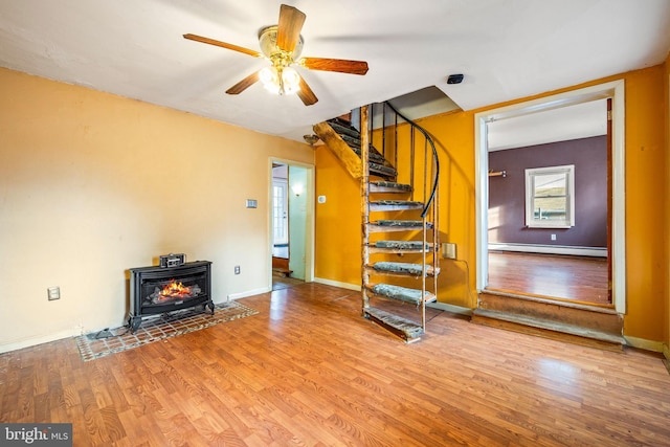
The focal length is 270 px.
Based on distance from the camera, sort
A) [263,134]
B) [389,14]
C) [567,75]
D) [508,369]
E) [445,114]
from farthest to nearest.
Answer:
[263,134]
[445,114]
[567,75]
[508,369]
[389,14]

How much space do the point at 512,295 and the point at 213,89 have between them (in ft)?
12.7

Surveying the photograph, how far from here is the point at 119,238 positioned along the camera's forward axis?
9.63 feet

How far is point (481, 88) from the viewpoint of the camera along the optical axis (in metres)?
2.73

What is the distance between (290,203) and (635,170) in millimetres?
4679

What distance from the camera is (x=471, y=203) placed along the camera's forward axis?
3.29 meters

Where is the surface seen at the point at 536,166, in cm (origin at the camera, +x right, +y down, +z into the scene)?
(468, -131, 634)

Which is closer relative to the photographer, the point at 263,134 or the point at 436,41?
the point at 436,41

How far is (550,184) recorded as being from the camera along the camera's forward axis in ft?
20.4

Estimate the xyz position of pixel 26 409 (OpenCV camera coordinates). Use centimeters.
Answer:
(-186, 112, 165)

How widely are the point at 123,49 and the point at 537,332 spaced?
4.45 m

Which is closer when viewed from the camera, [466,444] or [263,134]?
[466,444]

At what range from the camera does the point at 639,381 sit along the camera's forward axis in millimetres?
1932

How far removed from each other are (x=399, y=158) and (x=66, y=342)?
4225mm

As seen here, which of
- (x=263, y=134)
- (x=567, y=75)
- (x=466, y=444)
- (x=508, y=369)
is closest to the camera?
(x=466, y=444)

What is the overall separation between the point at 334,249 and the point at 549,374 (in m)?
3.18

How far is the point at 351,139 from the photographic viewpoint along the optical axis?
3789 millimetres

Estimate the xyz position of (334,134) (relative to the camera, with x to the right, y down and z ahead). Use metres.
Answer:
(-0.01, -1.19, 3.66)

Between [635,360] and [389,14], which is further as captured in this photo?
[635,360]

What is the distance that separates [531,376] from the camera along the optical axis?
2014 millimetres

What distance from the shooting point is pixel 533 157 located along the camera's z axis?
6383 millimetres

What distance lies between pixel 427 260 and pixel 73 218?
3.89 meters

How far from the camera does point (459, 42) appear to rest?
1998 mm
